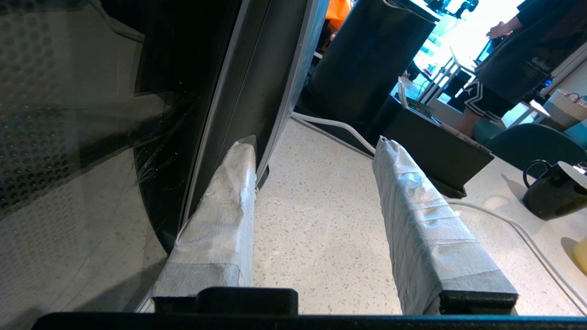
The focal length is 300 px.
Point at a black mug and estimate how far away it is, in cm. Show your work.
Pixel: (555, 196)
Edge pixels: (554, 164), (554, 217)
Apparent span = 217 - 164 = 53 px
Actual span ≈ 10.3 cm
Distance from the camera = focal length * actual span / apparent span = 300 * 10.3 / 53 = 58.3 cm
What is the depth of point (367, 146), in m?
0.47
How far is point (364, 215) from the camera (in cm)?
38.2
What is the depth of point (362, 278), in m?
0.31
